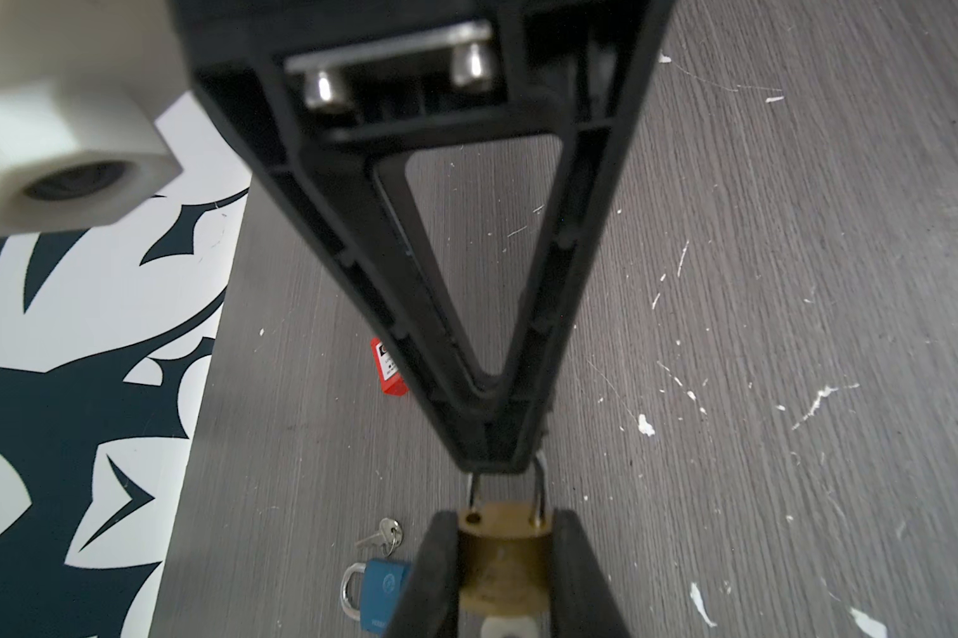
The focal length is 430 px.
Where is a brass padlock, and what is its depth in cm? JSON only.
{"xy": [505, 529], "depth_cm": 9.0}
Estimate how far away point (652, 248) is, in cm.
25.5
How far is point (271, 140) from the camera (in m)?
0.063
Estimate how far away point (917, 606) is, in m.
0.159
